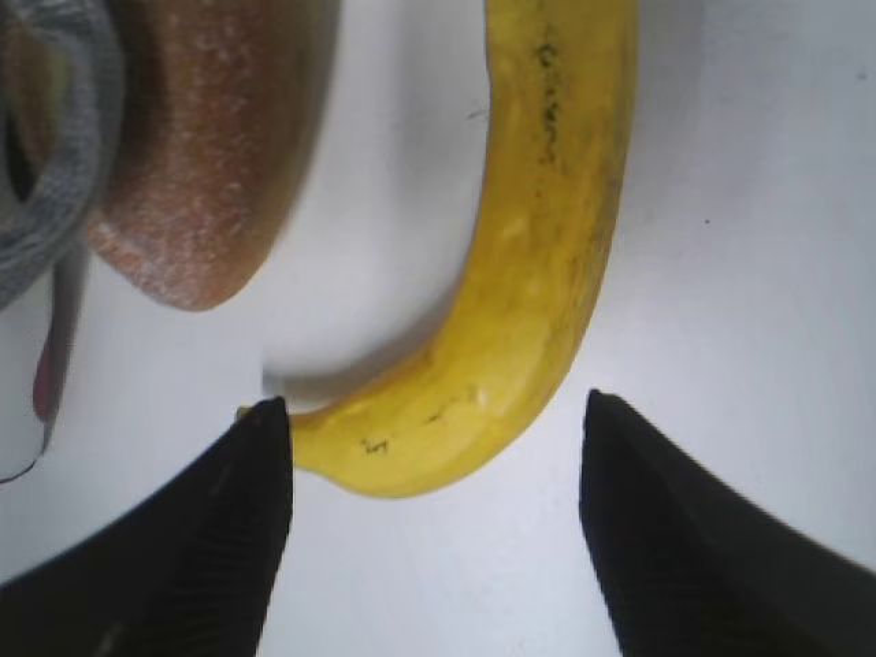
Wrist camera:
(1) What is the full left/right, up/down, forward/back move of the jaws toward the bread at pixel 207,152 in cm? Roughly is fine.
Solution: The fingertips need to go 6 cm to the left, 3 cm up and 10 cm forward.
